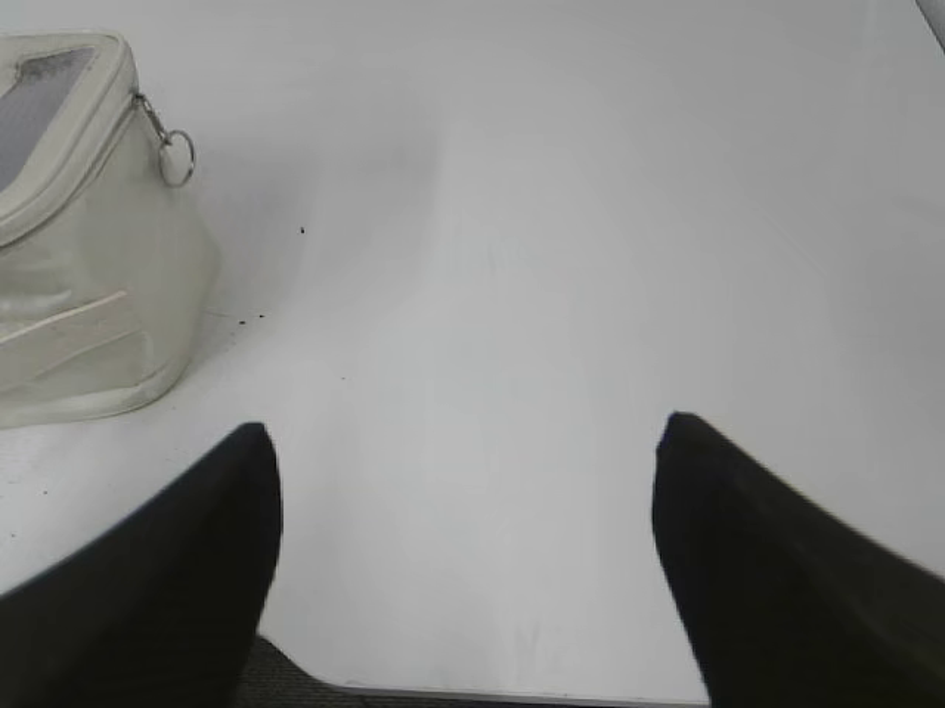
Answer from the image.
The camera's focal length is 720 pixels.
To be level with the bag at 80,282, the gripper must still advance 7.9 inches.
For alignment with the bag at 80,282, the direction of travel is left.
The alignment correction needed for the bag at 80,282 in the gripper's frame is 6.5 inches left and 1.6 inches down.
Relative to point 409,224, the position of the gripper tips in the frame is lower.
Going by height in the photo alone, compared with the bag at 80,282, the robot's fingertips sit lower.
